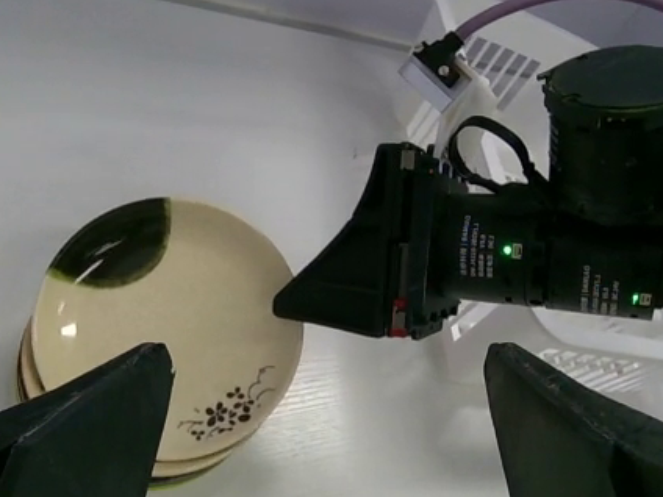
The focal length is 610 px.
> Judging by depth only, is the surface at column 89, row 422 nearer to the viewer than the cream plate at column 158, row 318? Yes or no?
yes
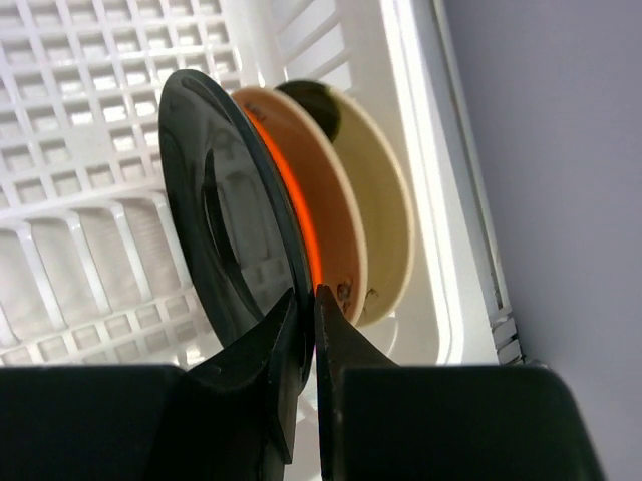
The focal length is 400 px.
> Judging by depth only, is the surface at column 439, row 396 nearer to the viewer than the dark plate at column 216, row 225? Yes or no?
yes
